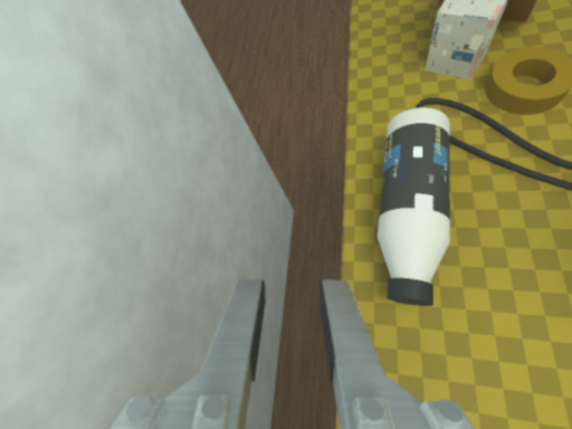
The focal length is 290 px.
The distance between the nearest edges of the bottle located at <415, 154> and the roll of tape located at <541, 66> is 6.4 centimetres.
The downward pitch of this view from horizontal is 62 degrees.
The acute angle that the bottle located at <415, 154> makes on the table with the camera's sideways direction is 78 degrees.
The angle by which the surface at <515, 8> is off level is 51 degrees.
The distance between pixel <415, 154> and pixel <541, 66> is 16.7 centimetres.
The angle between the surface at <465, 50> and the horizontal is 90 degrees.
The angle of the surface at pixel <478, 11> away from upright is 89 degrees.
